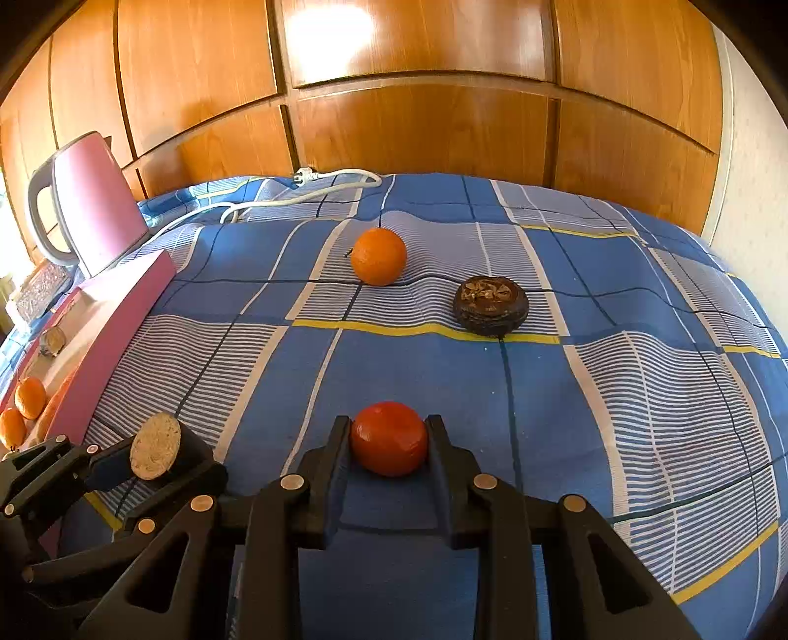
The red tomato measures 2.8 centimetres across.
The direct distance between the red tomato at column 387, row 434 and the blue checked bedcover at column 636, row 392 works out to 13.1 centimetres.
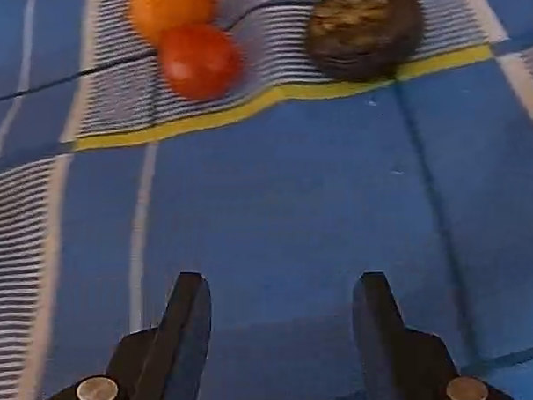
The direct distance between the red tomato at column 201, row 58 and the dark round fruit at column 368, row 26 works out to 6.1 centimetres.
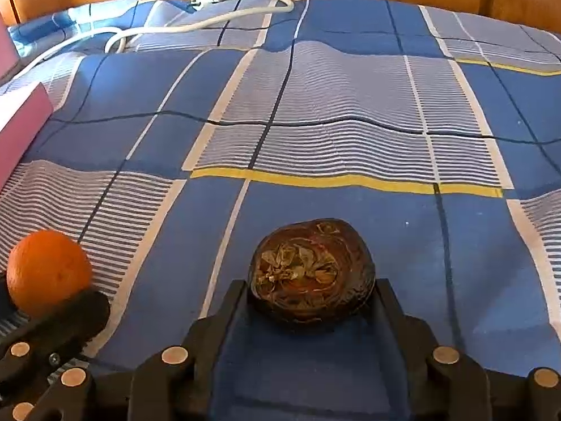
The direct distance between the dark brown fruit at column 311, row 272 and the orange at column 50, row 267 works out to 9.9 centimetres.
